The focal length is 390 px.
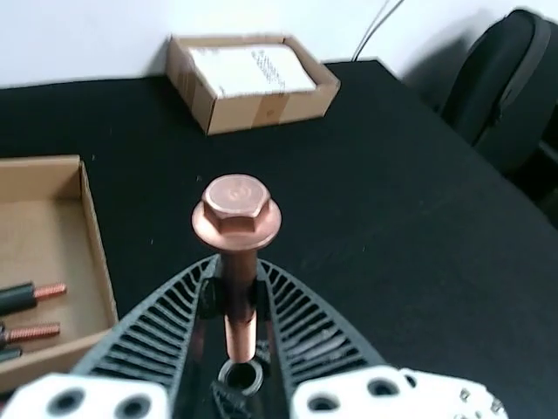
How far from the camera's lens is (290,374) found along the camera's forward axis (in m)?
0.084

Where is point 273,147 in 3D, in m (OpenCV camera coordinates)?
(-0.009, -0.080, 0.512)

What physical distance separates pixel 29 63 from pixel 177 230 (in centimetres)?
26.9

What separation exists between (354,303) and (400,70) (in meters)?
0.602

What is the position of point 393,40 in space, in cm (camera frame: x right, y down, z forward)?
(21.2, -31.4, 74.0)

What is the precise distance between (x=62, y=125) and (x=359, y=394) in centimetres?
46.9

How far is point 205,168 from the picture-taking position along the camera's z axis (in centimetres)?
45.3

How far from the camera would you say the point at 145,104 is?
19.95 inches

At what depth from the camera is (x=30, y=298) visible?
0.983 feet

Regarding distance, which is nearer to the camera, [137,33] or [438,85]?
[137,33]

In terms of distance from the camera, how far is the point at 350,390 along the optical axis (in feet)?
0.248

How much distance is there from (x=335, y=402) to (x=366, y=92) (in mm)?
665

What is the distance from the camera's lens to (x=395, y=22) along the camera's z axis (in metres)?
0.711

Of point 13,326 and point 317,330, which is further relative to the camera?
point 13,326

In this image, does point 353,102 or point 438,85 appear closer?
point 353,102

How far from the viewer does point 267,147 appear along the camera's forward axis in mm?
508

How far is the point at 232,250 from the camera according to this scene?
101 millimetres
